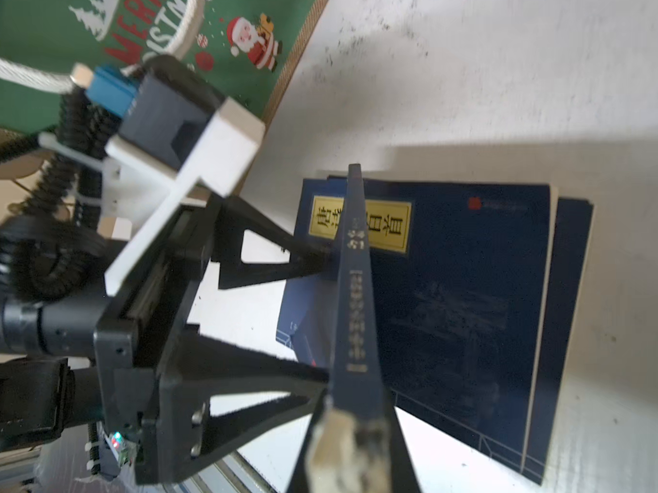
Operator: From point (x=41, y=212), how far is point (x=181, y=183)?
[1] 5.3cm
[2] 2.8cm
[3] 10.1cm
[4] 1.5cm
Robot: [1]
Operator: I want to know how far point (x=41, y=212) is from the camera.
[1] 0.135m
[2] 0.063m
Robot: [1]
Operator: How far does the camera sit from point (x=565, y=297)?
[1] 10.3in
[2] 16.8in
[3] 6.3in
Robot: [3]
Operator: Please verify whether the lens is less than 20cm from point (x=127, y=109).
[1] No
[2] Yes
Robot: [2]
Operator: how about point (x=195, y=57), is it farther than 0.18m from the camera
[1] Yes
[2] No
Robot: [1]
